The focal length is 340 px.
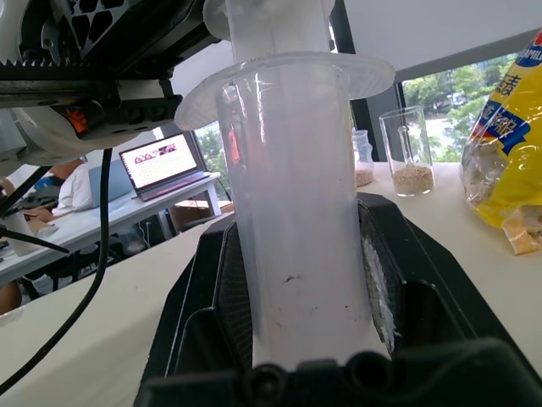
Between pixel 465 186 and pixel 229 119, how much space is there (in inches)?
12.12

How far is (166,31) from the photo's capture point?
9.3 centimetres

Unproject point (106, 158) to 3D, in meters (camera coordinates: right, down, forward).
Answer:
(-0.091, -0.025, 0.189)

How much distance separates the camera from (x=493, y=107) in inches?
11.90

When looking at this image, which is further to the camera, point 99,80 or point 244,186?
point 99,80

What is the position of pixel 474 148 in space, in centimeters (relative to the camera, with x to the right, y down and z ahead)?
(19.2, -5.0, 30.6)

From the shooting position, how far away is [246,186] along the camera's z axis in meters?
0.080

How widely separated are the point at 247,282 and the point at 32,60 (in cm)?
9.9

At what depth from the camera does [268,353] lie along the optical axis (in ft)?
0.273

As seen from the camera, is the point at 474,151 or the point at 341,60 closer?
the point at 341,60

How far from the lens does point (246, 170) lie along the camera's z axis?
7.9 cm

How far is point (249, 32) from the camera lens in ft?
0.264

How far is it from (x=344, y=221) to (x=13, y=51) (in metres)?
0.138

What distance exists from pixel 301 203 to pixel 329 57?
3.4 cm

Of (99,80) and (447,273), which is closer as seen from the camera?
(447,273)

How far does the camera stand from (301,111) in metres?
0.076

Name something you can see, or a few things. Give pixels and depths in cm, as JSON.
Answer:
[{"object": "syringe barrel", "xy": [292, 255], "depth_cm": 7.8}]

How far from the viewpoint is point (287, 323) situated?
81 millimetres
